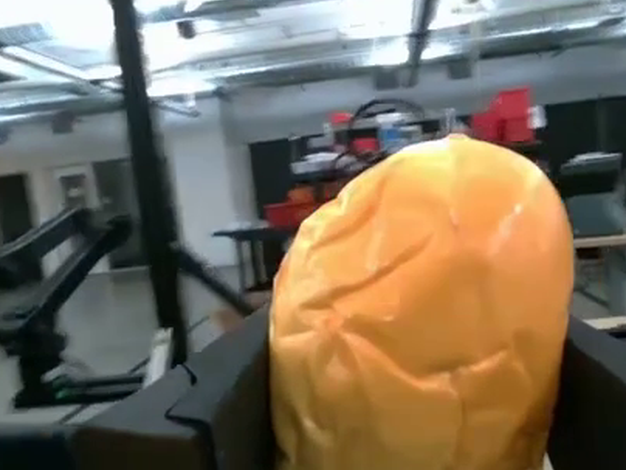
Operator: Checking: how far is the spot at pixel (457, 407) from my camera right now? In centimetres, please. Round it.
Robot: 7 centimetres
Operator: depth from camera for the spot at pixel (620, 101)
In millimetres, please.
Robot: 4422 millimetres
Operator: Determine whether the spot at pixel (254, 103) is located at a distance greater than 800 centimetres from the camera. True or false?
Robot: false
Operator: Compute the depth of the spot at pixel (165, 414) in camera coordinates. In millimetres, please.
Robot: 62 millimetres
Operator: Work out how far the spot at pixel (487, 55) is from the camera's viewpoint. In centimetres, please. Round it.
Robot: 471 centimetres
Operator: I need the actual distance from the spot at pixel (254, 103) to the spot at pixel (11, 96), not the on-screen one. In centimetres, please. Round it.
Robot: 233 centimetres
